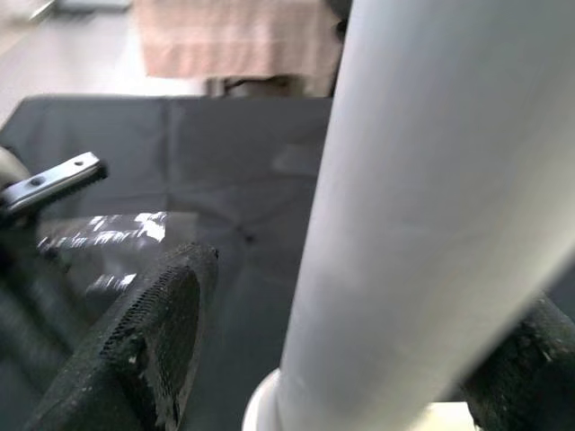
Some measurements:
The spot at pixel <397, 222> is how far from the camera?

52 mm.

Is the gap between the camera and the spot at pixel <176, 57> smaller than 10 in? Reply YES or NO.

NO.

